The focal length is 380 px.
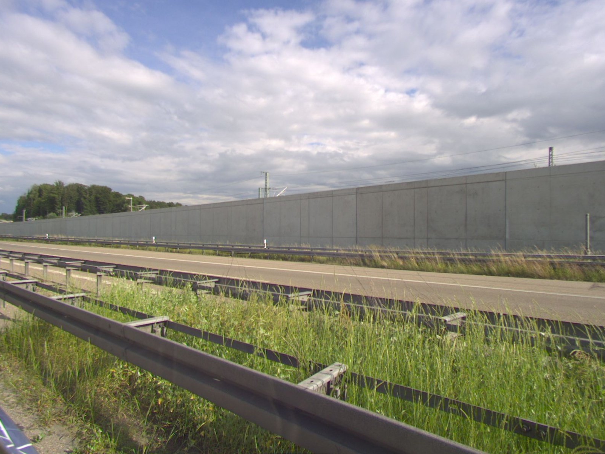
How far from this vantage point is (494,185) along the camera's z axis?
22.4 m

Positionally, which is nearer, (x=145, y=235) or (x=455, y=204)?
(x=455, y=204)

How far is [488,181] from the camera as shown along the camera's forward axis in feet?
74.1

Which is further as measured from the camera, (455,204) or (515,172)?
(455,204)

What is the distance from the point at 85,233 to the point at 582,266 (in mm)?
62075

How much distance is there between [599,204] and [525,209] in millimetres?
3163

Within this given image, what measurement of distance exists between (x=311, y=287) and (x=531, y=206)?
53.5 ft

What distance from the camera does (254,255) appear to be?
2834 cm

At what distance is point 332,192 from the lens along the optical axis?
29.8 metres

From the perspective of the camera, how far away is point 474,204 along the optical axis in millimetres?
23035

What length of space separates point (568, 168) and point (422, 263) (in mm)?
9400

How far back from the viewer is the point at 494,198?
73.3ft

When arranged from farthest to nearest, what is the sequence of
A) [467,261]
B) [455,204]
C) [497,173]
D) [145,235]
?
[145,235] > [455,204] > [497,173] > [467,261]

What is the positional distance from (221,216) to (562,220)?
2886cm

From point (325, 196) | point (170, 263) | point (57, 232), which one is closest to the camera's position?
point (170, 263)

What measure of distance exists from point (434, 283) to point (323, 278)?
3690 millimetres

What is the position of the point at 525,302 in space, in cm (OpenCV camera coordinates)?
(513, 170, 881)

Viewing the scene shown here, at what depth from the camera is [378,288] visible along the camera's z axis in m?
11.2

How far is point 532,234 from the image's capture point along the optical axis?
69.3 ft

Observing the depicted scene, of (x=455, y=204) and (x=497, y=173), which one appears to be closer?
(x=497, y=173)

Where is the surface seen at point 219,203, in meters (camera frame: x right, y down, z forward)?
(-8.70, -2.36, 39.08)

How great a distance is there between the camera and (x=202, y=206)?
40.9 metres

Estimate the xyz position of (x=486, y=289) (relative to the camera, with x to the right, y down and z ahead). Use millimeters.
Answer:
(5408, 1788, 11265)
